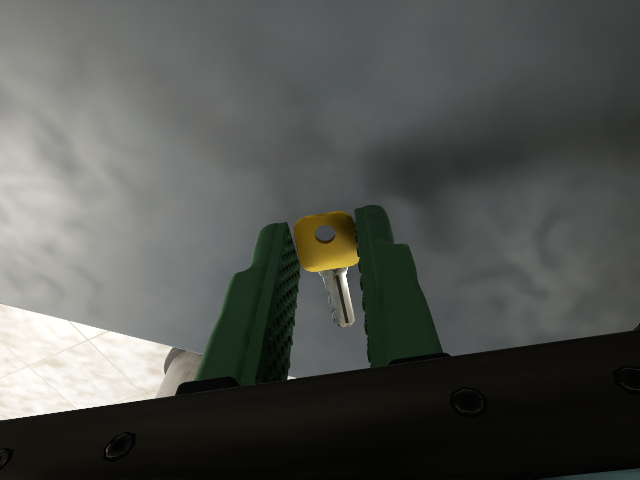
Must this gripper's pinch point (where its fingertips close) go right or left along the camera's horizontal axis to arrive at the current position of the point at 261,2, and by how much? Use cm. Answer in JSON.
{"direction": "left", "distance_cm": 2.2}

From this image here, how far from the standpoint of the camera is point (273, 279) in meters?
0.118

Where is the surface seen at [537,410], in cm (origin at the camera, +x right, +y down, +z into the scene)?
(2.7, 2.1, 5.3)

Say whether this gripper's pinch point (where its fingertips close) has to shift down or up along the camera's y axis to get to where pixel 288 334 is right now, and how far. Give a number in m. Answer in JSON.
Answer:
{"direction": "down", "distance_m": 0.027}

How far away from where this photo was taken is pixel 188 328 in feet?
0.724

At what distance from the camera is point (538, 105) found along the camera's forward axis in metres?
0.160

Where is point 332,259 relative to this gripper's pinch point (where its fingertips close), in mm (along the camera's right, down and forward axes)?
(2, 8, 2)

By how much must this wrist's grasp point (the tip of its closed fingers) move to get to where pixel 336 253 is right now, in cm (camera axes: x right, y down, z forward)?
(0.4, 0.5, 0.0)

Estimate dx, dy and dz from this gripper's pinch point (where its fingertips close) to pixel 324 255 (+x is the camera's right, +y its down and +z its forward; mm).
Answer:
(-1, 6, 1)

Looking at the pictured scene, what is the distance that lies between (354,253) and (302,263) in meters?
0.019

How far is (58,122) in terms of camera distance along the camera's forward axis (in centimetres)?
16.9

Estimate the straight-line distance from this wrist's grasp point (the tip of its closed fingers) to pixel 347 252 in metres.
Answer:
0.009

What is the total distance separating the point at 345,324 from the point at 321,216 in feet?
0.160

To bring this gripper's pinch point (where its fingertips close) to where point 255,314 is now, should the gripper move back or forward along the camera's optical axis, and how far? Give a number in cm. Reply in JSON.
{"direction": "back", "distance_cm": 4.7}

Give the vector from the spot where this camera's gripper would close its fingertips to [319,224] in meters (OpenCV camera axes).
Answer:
(-0.002, -0.005, -0.005)

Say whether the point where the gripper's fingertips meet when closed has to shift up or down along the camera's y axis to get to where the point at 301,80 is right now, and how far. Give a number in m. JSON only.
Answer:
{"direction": "up", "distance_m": 0.059}

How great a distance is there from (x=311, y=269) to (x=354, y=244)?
0.019m

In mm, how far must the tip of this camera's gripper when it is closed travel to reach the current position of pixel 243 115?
59

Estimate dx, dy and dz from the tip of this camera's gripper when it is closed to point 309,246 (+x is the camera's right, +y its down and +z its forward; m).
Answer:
(-0.006, 0.003, -0.001)

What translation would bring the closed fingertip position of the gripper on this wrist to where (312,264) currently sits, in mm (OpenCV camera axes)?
(-5, 9, 3)
